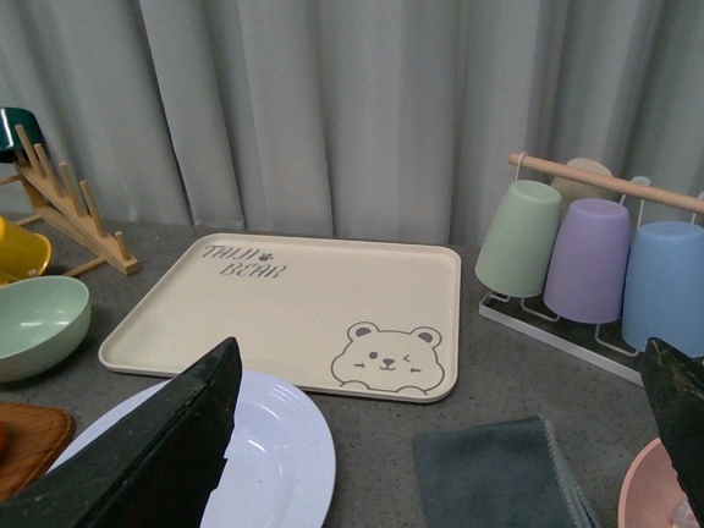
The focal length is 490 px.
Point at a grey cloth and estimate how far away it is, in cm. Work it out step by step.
Location: (496, 474)
Edge pixels: (420, 493), (571, 471)
Size in pixels = √((571 − 420)² + (493 − 471)²) = 153 px
Actual size ≈ 12.3 cm
Depth = focal length × actual size / size in pixels = 490 × 12.3 / 153 = 39.4 cm
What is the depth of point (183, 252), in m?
0.71
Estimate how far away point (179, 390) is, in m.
0.08
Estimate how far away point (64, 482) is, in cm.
6.2
